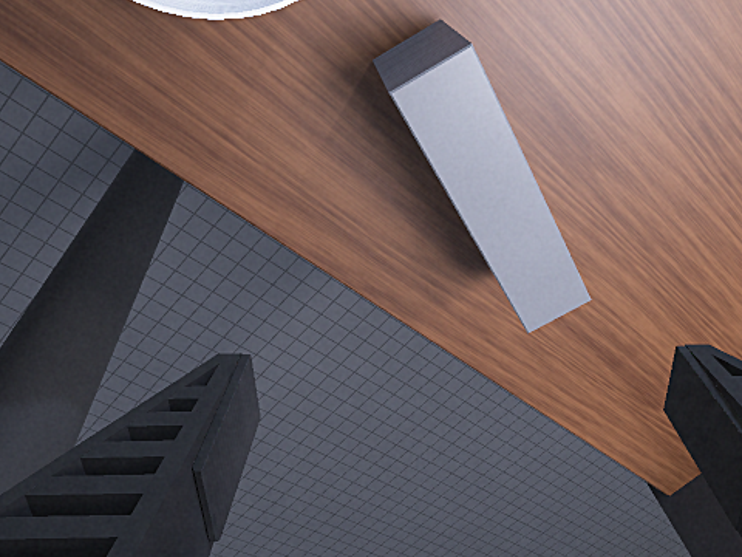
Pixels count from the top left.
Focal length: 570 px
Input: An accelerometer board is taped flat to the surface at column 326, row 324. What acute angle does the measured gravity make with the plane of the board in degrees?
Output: 90
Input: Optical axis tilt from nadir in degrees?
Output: 35
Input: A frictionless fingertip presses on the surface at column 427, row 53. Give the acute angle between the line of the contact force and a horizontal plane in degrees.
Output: 0
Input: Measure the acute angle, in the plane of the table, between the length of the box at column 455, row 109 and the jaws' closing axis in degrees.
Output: 63
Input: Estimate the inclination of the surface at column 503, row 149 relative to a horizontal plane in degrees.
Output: 0
